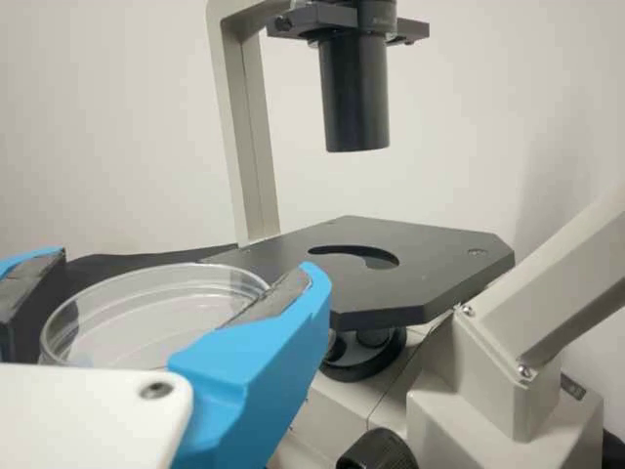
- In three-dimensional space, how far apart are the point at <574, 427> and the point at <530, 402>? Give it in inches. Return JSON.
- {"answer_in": 1.9}
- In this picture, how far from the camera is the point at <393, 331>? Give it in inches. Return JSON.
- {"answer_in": 12.8}
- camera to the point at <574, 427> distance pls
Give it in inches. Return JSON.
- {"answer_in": 10.0}
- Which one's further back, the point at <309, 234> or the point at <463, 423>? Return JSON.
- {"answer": "point at <309, 234>"}
